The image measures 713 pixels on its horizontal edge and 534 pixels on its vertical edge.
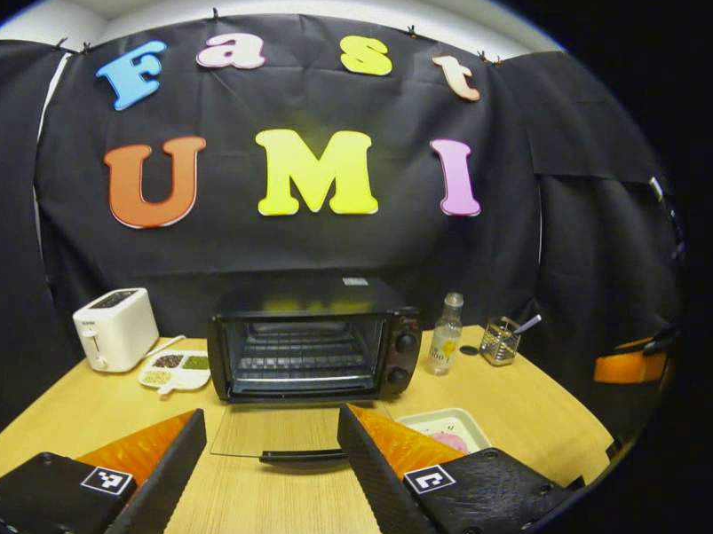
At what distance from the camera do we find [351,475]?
10.40 inches

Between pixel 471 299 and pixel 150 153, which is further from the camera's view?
pixel 471 299

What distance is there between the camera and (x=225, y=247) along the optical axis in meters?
0.65

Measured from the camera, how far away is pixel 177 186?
0.59 metres

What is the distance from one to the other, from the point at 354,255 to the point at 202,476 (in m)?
0.65

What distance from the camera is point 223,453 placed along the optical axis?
263mm

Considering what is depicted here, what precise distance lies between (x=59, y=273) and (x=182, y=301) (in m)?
0.41

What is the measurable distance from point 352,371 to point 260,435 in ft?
0.63

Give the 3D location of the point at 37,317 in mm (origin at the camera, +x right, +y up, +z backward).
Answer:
(-813, -128, -369)

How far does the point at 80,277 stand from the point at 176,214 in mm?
366

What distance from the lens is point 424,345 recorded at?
2.111ft

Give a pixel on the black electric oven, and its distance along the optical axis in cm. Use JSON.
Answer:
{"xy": [313, 345], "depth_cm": 51.1}

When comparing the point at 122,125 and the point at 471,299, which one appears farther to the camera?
the point at 471,299

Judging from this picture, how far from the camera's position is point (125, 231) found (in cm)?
54.4

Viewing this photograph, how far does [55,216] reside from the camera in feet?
1.41

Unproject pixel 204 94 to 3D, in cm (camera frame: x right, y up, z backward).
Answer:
(-36.4, 56.9, -57.0)

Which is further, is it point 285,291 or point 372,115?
point 372,115

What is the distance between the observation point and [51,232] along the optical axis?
1.405 ft
